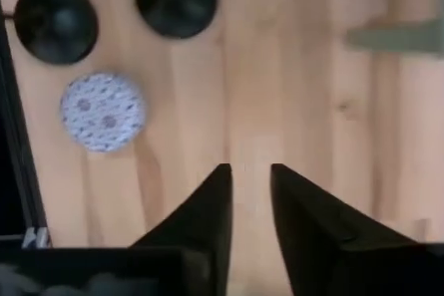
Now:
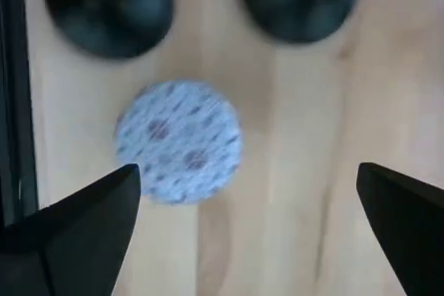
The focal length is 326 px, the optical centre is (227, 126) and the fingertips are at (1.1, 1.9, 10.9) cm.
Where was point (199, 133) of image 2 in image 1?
[108, 104]
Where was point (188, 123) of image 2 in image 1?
[100, 98]
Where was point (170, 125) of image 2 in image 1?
[90, 101]
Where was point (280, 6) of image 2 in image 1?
[160, 16]
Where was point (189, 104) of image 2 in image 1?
[99, 86]
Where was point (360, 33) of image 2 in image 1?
[227, 24]
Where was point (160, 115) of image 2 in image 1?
[83, 95]
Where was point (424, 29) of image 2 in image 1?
[276, 14]
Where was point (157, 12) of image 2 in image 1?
[83, 31]
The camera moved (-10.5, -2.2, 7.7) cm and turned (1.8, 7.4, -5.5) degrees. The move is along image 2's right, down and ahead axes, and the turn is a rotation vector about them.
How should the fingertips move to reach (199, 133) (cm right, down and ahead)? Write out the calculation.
In image 1: (108, 104)
Lens distortion: small
Without the rotation = (108, 104) rotated by (-1.8, -7.4, 5.5) degrees = (60, 99)
Shift in x = 60 - 199 = -139 px
Pixels from centre = 60 - 227 = -167 px
Depth = (focal length * move right - pixels from centre * move ahead) / shift = (326 * (-10.5) - (-167) * 7.7) / (-139) = (-3423 - (-1285.9)) / (-139) = -2137.1 / (-139) = 15.4 cm
Right of the camera = (x - centre x) * depth / focal length = (199 - 227) * 15.4 / 326 = -1.3 cm
Down from the camera = (y - centre y) * depth / focal length = (133 - 126) * 15.4 / 326 = 0.3 cm
From the fingertips = (right, down, depth) - fingertips = (-1.3, 0.3, 15.4) - (1.1, 1.9, 10.9) = (-2.4, -1.6, 4.5) cm
Would the fingertips close on that exact spot? no
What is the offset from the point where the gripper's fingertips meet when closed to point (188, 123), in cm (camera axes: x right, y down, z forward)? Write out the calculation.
In image 1: (100, 98)
Lens distortion: small
Without the rotation = (100, 98) rotated by (-1.8, -7.4, 5.5) degrees = (52, 92)
Shift in x = 52 - 188 = -136 px
Pixels from centre = 52 - 227 = -175 px
Depth = (focal length * move right - pixels from centre * move ahead) / shift = (326 * (-10.5) - (-175) * 7.7) / (-136) = (-3423 - (-1347.5)) / (-136) = -2075.5 / (-136) = 15.3 cm
Right of the camera = (x - centre x) * depth / focal length = (188 - 227) * 15.3 / 326 = -1.8 cm
Down from the camera = (y - centre y) * depth / focal length = (123 - 126) * 15.3 / 326 = -0.1 cm
From the fingertips = (right, down, depth) - fingertips = (-1.8, -0.1, 15.3) - (1.1, 1.9, 10.9) = (-2.9, -2.0, 4.4) cm
Would the fingertips close on that exact spot? no
